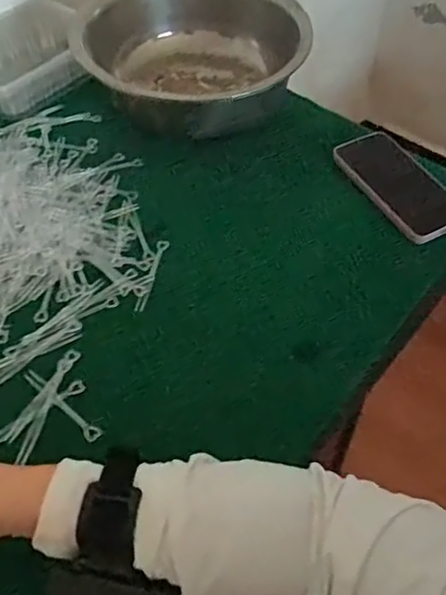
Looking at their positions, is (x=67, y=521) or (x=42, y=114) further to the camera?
(x=42, y=114)

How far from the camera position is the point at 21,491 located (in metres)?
0.388

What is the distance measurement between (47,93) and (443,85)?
125.8 centimetres

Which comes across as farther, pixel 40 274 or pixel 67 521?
pixel 40 274

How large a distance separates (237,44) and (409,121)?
4.025 feet

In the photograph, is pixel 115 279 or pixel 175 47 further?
pixel 175 47

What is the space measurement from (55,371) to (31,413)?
0.132 feet

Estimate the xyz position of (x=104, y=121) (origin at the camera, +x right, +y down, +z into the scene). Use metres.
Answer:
(-0.137, -0.210, 0.682)

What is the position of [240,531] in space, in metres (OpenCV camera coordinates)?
(0.012, 0.142, 0.362)

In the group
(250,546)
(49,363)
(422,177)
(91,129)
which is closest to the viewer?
(250,546)

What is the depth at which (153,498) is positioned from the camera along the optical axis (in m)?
0.377

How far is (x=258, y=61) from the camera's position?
70.1 centimetres

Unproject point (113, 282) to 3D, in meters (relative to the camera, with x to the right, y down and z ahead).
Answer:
(-0.100, -0.016, 0.546)

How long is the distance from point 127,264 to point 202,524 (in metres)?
0.269

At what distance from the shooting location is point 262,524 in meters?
0.362

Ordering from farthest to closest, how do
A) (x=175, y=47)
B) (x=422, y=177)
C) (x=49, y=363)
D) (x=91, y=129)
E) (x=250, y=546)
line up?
(x=175, y=47) → (x=91, y=129) → (x=422, y=177) → (x=49, y=363) → (x=250, y=546)

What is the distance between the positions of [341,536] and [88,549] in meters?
0.154

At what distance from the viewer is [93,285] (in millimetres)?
543

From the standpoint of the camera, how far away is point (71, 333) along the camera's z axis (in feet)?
1.691

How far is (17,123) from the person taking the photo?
680 mm

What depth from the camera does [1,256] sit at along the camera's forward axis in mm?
554

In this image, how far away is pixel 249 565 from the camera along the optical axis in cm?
36.3

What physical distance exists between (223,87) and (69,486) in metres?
0.535
